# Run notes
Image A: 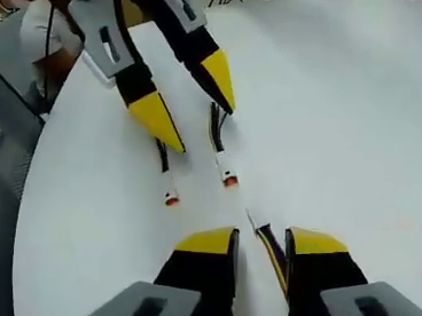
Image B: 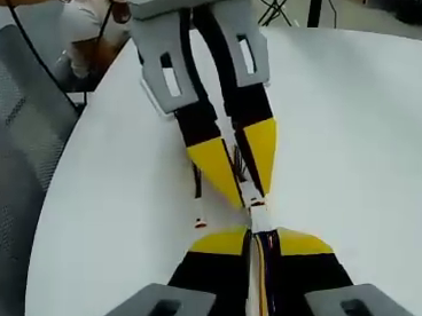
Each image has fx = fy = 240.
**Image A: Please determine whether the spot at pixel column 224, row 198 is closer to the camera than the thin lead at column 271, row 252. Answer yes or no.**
no

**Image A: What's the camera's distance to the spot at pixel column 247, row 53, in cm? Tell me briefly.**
Maybe 29.3 cm.

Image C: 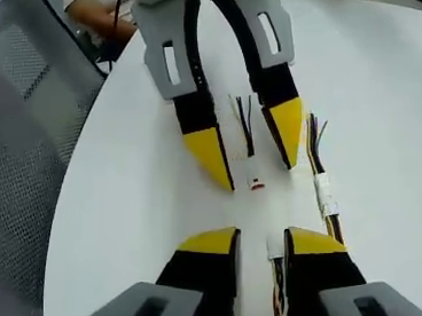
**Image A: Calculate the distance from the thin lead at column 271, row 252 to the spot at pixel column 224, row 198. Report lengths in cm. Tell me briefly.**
5.1 cm or so.

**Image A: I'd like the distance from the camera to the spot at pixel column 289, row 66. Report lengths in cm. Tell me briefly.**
25.8 cm or so.

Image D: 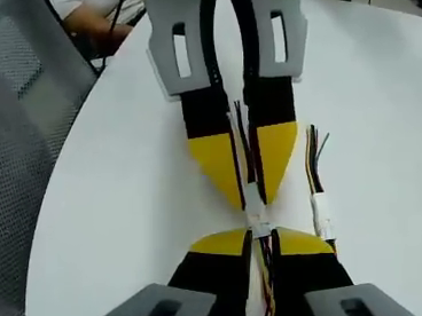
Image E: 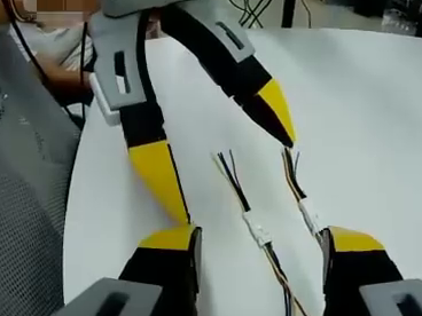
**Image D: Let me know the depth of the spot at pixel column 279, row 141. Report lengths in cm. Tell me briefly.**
Estimated at 11.4 cm.

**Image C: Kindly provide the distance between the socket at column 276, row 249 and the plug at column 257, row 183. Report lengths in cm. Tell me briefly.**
Roughly 4.9 cm in a straight line.

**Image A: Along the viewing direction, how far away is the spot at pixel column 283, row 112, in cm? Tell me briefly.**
Around 21.1 cm.

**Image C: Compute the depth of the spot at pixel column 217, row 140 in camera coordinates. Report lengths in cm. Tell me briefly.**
I'd estimate 14.3 cm.

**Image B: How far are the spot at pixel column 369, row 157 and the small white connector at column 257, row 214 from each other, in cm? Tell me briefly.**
Estimated: 16.9 cm.

